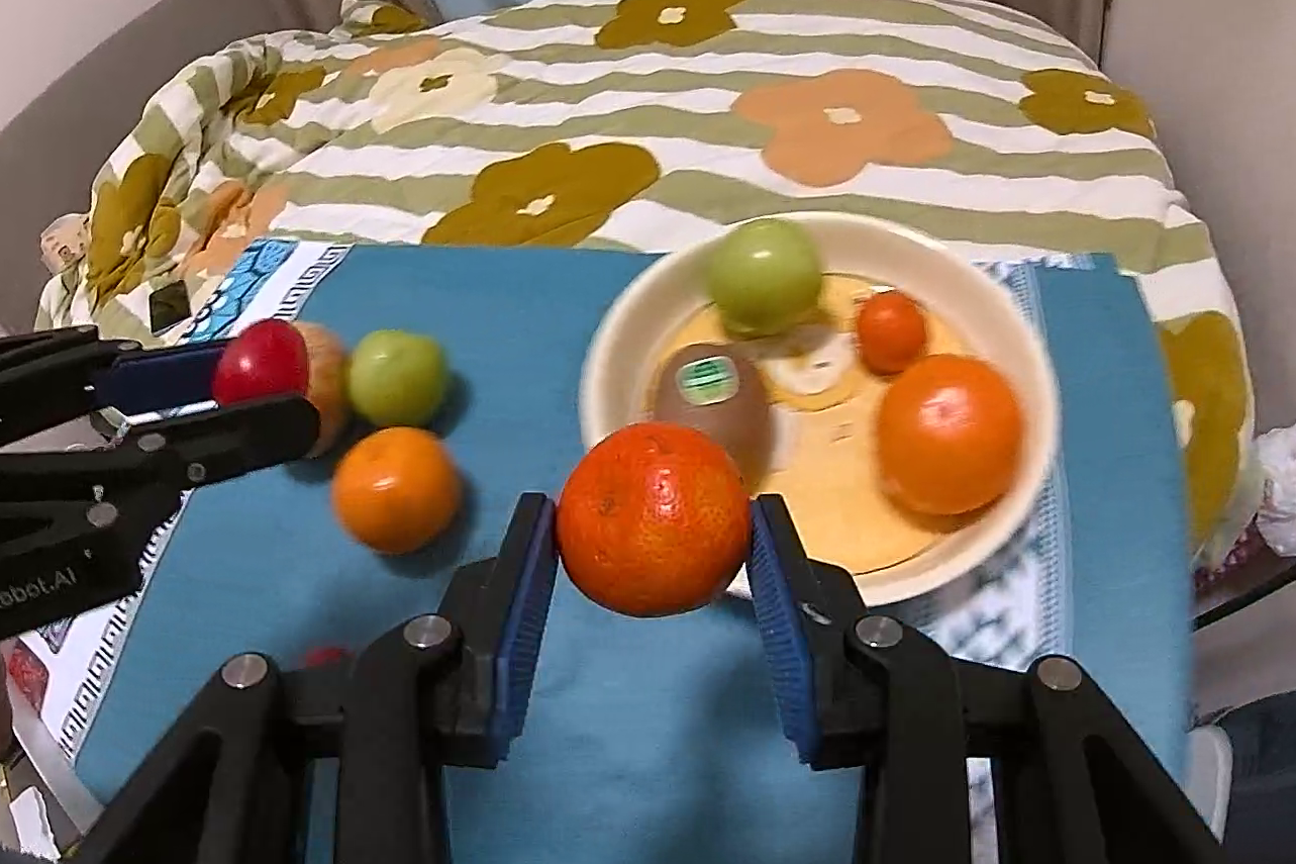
- Looking from the camera, where would a wedge on the tangerine seen at (654, 519) stop it from drifting sideways into the green apple, right or left?
- left
- To separate the kiwi from the green apple by inserting the gripper between them, on which side of the kiwi does it enter in the image, right or left?
- left
- When the small orange fruit seen at (891, 330) is dragged toward the photo's centre, which side of it leads, left or right?
- left
- In a depth map from this camera where larger values mean farther, would the tangerine seen at (654, 519) have a larger value than the green apple?
- no
- Scanning the photo from its left edge to its right, does the centre come before or after the small orange fruit seen at (891, 330)?
- before
